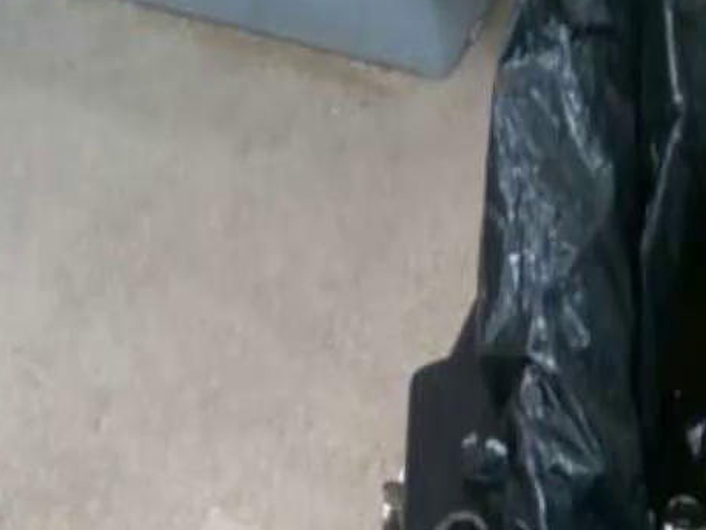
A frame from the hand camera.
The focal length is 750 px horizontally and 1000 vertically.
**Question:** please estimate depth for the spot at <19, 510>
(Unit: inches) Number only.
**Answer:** 24.2

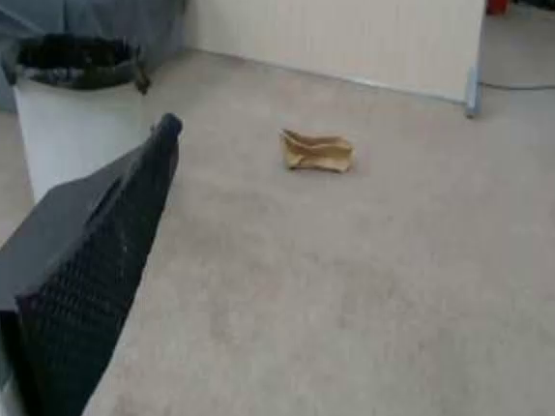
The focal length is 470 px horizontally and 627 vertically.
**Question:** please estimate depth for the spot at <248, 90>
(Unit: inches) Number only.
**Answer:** 67.5

